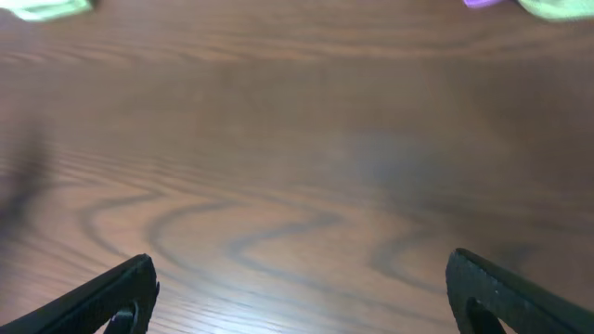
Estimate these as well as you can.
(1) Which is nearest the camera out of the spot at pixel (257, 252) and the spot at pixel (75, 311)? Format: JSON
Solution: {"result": "spot at pixel (75, 311)"}
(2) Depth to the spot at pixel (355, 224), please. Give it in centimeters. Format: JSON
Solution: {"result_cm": 27.8}
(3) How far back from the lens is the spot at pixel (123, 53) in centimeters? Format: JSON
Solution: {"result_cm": 43.2}
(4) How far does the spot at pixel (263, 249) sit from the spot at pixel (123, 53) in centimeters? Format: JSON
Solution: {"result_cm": 35.5}
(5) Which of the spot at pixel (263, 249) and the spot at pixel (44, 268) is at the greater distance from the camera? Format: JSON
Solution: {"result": "spot at pixel (44, 268)"}
